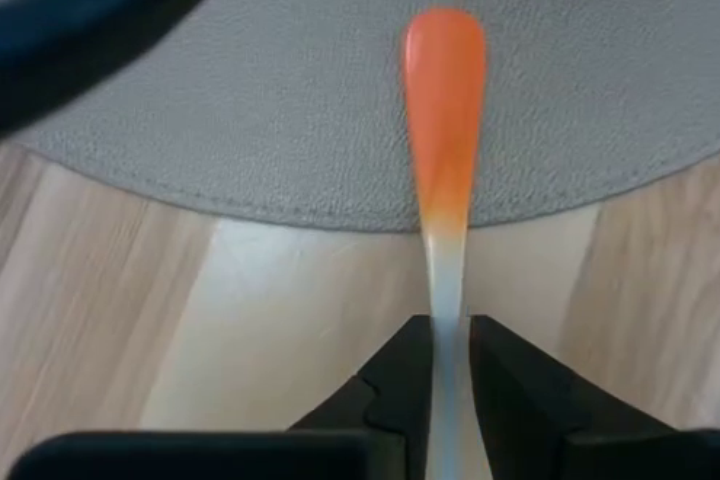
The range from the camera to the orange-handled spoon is 12 cm.
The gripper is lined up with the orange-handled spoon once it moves 0 cm left and 7 cm up.
